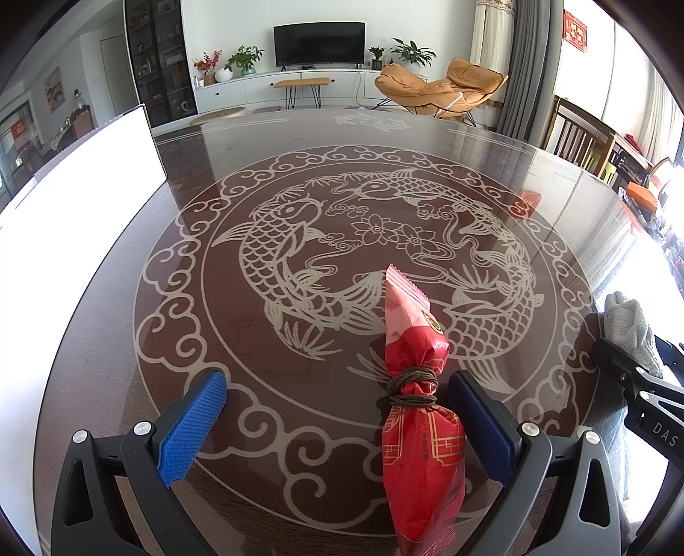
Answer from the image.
> I want to know how far pixel x=165, y=130 is from the camera. [inches] No need to be exact.
83 in.
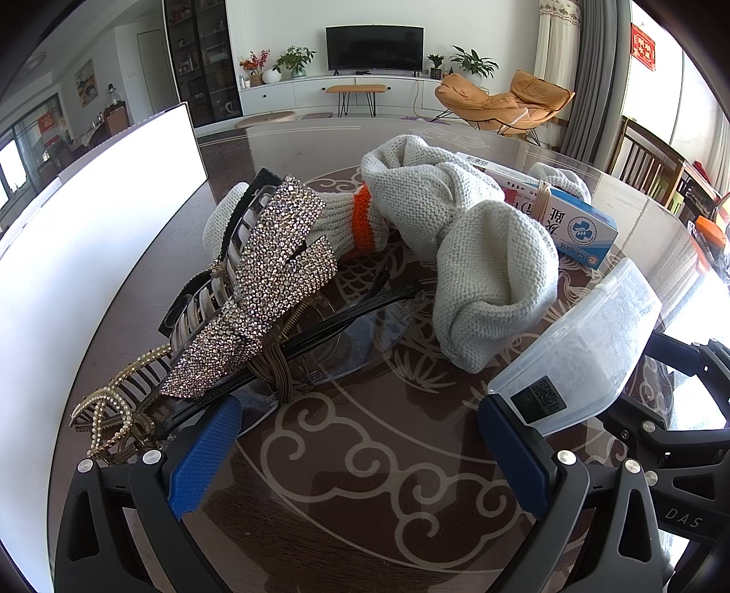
> I want to know how far pixel x=447, y=444 is from the camera. [inches] No need to be exact.
4 in.
